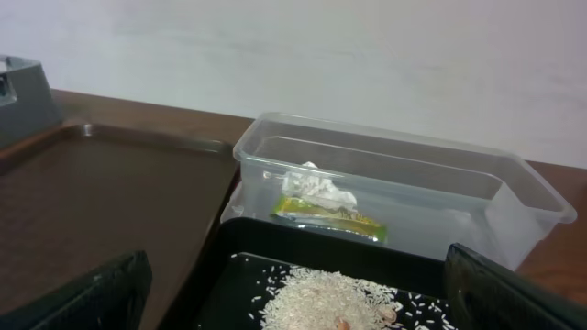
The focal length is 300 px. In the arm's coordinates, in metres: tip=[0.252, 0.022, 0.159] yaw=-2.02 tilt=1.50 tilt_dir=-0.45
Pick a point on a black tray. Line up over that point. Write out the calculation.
Black tray: at (213, 305)
Going straight down, the gripper lands: below the picture
Error right in the picture ≈ -0.056 m
Error up in the picture ≈ 0.100 m
Picture right, in the arm's axes = (cos(yaw), sin(yaw)) = (cos(-2.02), sin(-2.02)) = (-0.434, -0.901)
Picture up, in the arm's axes = (-sin(yaw), cos(yaw)) = (0.901, -0.434)
Move = error right × picture right + error up × picture up = -0.056 × (-0.434, -0.901) + 0.100 × (0.901, -0.434) = (0.114, 0.007) m
Goal = tip + move = (0.252, 0.022) + (0.114, 0.007) = (0.366, 0.029) m
Length of the move = √(0.114² + 0.007²) = 0.114 m
Lined up already (within 0.02 m)? 0.114 ≥ 0.02, so no
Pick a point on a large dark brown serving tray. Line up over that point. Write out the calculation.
Large dark brown serving tray: at (113, 191)
Going straight down, the gripper lands: below the picture
Error right in the picture ≈ -0.218 m
Error up in the picture ≈ 0.246 m
Picture right, in the arm's axes = (cos(yaw), sin(yaw)) = (cos(-2.02), sin(-2.02)) = (-0.434, -0.901)
Picture up, in the arm's axes = (-sin(yaw), cos(yaw)) = (0.901, -0.434)
Move = error right × picture right + error up × picture up = -0.218 × (-0.434, -0.901) + 0.246 × (0.901, -0.434) = (0.316, 0.090) m
Goal = tip + move = (0.252, 0.022) + (0.316, 0.090) = (0.568, 0.112) m
Length of the move = √(0.316² + 0.090²) = 0.329 m
Lined up already (within 0.02 m)? 0.329 ≥ 0.02, so no
